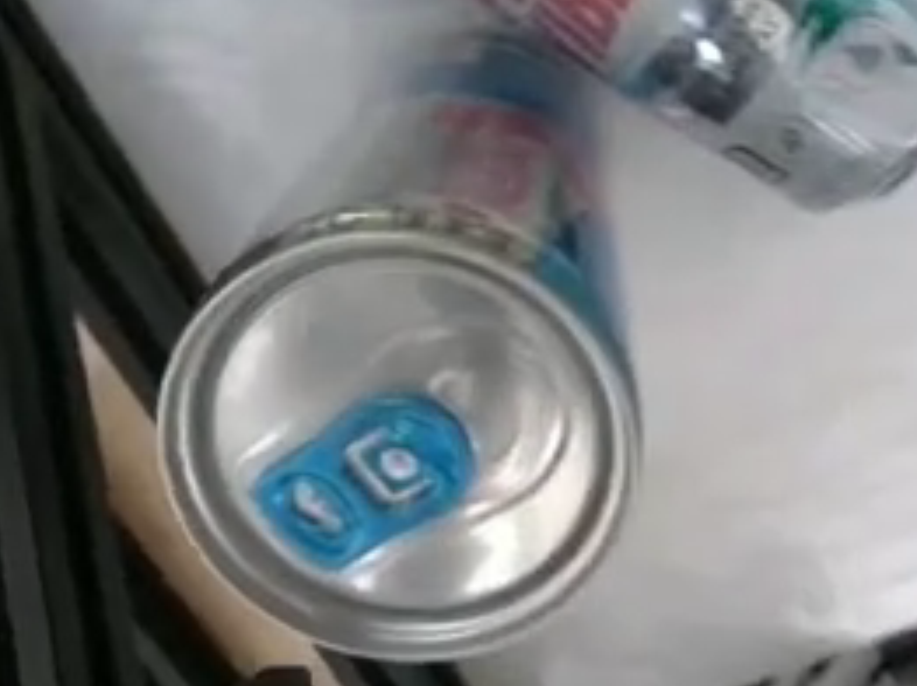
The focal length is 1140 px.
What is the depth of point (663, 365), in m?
0.261
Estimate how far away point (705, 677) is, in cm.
31.0
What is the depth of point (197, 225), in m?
0.244
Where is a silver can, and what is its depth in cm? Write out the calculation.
Pixel: (400, 386)
Endpoints: (285, 223), (621, 524)
Size in pixels = √((621 − 285)² + (524 − 223)²) = 451 px
True size ≈ 4.7 cm
Distance = focal length × true size / size in pixels = 1140 × 4.7 / 451 = 11.9 cm
